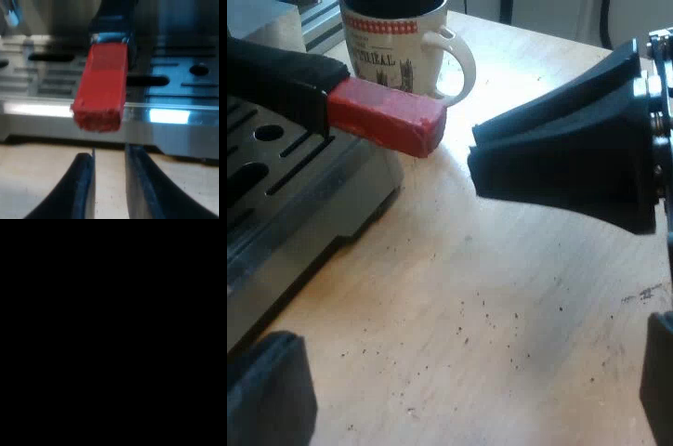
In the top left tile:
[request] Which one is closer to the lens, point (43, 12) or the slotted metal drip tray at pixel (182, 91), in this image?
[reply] The slotted metal drip tray at pixel (182, 91) is closer.
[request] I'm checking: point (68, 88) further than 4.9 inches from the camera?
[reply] yes
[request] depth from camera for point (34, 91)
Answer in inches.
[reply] It's about 11 inches away.
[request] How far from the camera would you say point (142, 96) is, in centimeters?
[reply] The depth is 26 centimeters.
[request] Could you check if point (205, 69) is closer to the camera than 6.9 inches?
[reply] no
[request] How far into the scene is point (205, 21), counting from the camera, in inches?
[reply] 12 inches from the camera.
